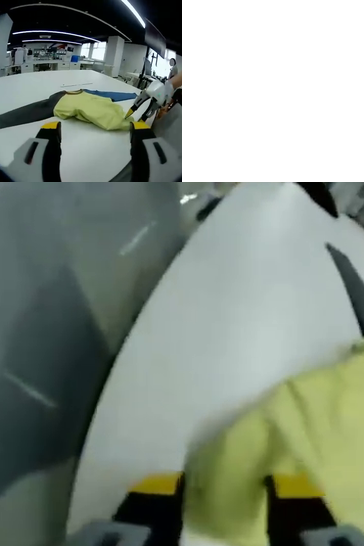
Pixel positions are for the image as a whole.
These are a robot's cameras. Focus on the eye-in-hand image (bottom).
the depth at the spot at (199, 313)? 193 mm
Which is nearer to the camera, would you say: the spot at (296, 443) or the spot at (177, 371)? the spot at (296, 443)
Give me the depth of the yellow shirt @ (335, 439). 136 mm
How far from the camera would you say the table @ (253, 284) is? 229 mm
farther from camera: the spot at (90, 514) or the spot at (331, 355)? the spot at (331, 355)
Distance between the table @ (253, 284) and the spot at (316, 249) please 275 mm
